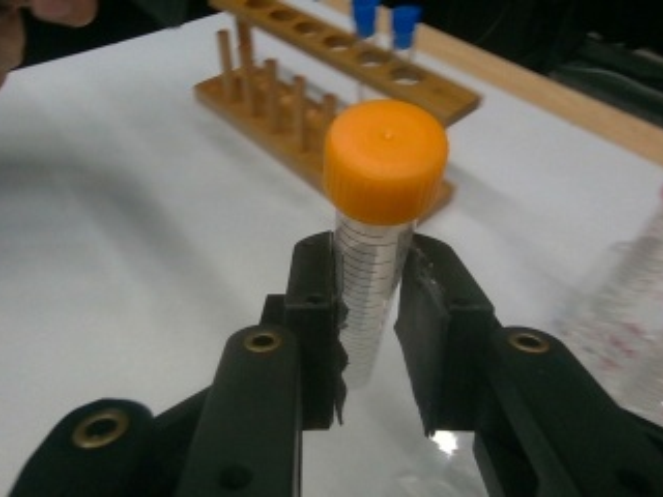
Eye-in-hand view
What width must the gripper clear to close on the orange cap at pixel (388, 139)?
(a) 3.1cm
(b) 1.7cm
(b) 1.7cm
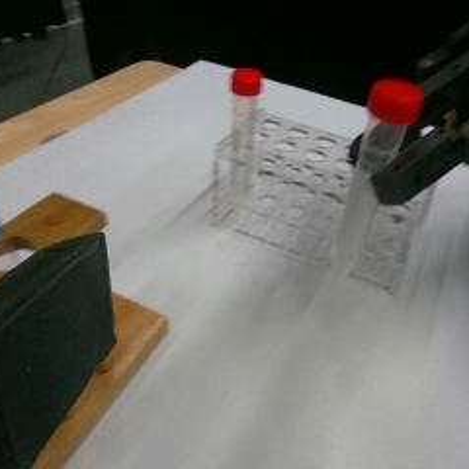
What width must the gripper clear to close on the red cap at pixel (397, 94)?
2.1cm.
